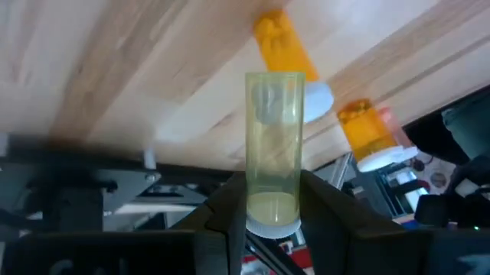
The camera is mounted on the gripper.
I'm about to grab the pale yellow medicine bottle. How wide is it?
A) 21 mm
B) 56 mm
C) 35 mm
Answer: A
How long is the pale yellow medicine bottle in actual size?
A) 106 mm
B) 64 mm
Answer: B
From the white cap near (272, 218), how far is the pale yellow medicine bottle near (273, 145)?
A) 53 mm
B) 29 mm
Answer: B
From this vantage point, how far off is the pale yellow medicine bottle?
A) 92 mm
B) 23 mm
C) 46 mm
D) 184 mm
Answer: A
